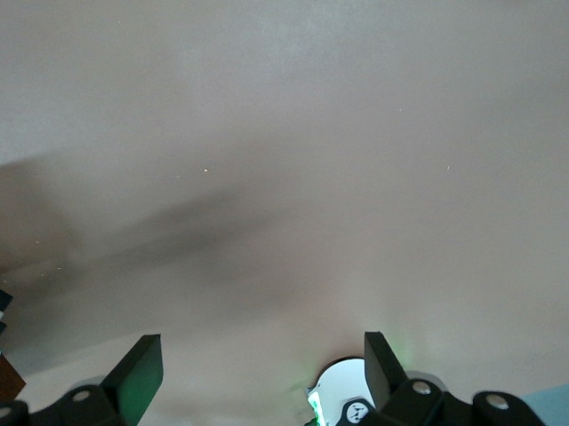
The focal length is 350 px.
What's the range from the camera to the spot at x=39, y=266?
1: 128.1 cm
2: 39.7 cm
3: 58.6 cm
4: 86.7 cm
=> 3: 58.6 cm
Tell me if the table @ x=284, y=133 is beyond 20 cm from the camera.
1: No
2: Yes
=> 2: Yes
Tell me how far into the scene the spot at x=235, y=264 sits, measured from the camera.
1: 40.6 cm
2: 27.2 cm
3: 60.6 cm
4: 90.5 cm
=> 3: 60.6 cm
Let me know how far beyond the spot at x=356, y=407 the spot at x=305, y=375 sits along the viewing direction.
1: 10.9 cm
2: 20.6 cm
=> 1: 10.9 cm
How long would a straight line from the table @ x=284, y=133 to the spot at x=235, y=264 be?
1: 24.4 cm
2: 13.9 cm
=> 1: 24.4 cm
